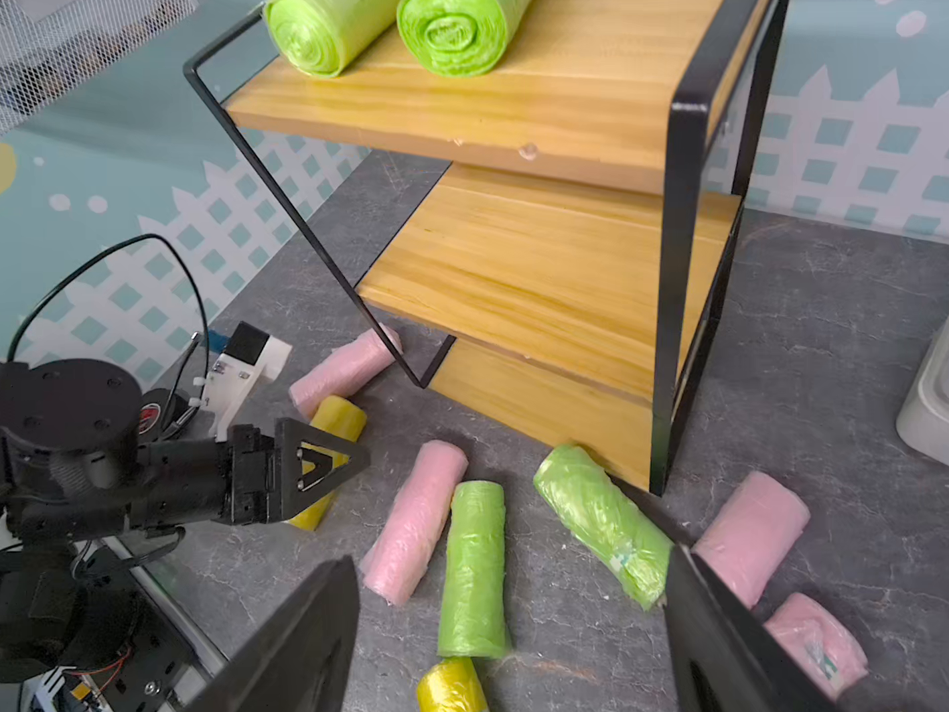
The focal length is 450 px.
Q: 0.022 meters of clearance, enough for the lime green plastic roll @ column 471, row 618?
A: no
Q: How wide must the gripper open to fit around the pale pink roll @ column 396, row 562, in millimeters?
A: 51 millimeters wide.
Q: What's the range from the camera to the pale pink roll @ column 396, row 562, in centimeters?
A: Approximately 40.4 centimeters.
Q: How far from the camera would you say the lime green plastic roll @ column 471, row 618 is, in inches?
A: Depth: 14.5 inches.
